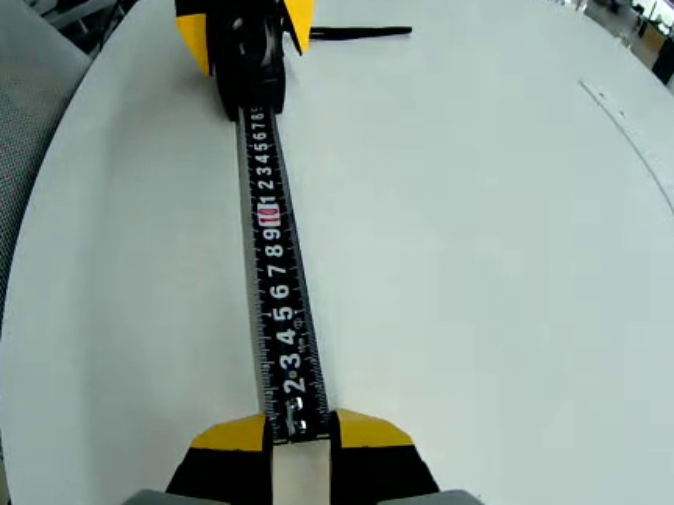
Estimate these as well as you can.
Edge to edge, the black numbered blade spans 22 millimetres.
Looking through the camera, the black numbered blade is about 116 millimetres away.
